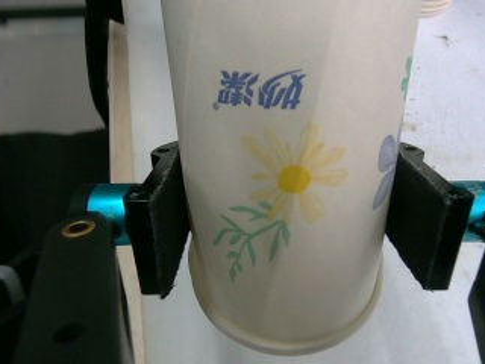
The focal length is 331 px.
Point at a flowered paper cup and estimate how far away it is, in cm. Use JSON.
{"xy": [293, 166], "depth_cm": 7.4}
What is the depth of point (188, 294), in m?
0.160
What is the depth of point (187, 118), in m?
0.078
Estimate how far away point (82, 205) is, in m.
0.081
